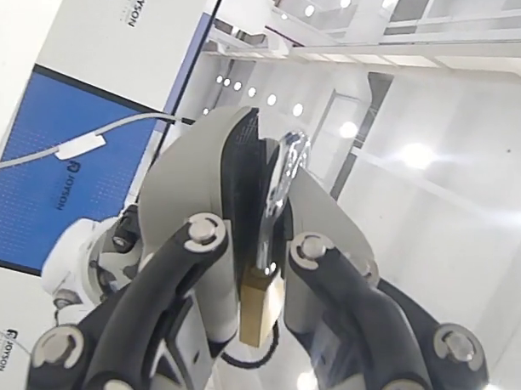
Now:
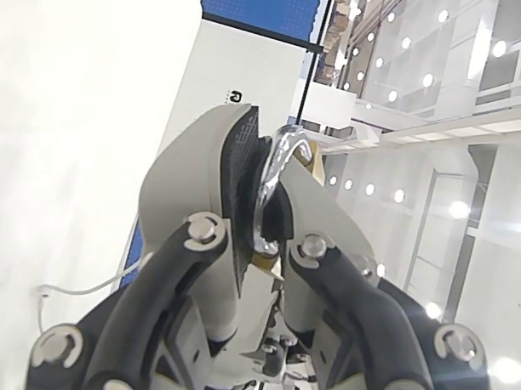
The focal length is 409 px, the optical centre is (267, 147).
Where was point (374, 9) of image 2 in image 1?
out of view
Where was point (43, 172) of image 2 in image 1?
out of view
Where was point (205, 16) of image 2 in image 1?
out of view
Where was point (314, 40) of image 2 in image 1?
out of view
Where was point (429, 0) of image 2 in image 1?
out of view
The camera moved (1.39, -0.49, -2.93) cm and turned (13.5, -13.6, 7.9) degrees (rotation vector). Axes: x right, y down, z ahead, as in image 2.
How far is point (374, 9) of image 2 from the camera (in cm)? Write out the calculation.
In image 1: out of view, so can't triangulate
Depth ~ 846.3 cm
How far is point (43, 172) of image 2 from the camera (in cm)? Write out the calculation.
In image 1: out of view, so can't triangulate
Depth ~ 30.6 cm
